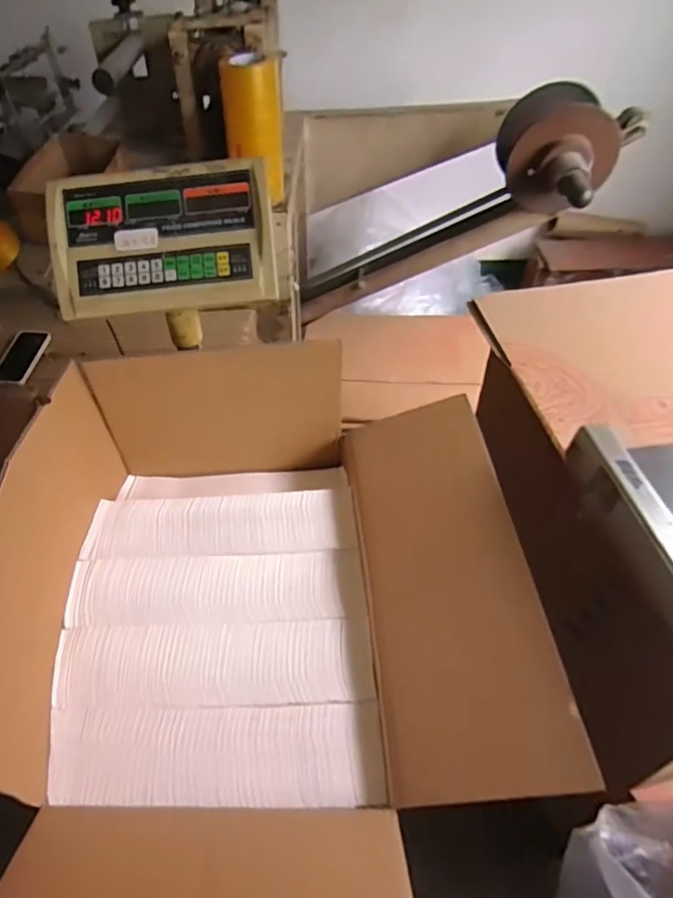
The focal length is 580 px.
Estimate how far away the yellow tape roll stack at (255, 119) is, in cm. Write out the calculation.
Endpoints: (265, 54), (273, 206)
Physical size ≈ 31.4 cm
Size in the image = √((273 − 265)² + (206 − 54)²) = 152 px
Depth = focal length × physical size / size in the image = 580 × 31.4 / 152 = 119.8 cm
